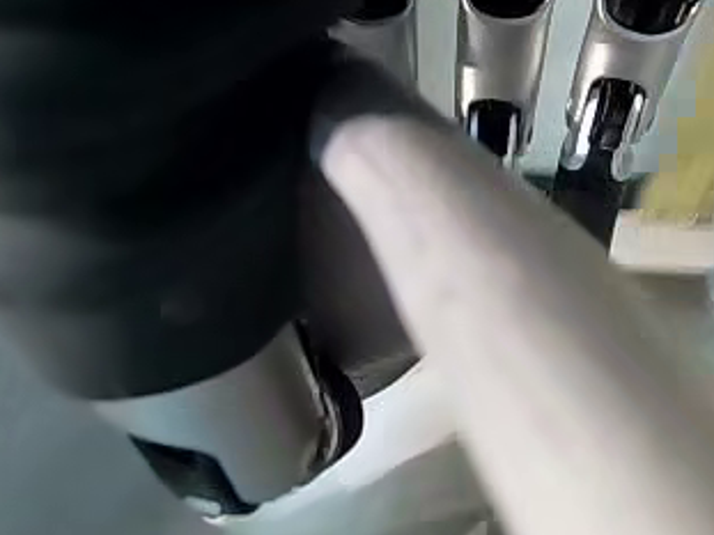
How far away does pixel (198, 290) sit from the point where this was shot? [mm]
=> Roughly 65 millimetres.
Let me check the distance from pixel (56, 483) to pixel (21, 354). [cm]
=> Roughly 7.7 centimetres.
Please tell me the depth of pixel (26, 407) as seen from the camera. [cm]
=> Roughly 13.0 centimetres.
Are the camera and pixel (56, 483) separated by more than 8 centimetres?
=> Yes.
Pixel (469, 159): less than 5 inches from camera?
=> Yes.
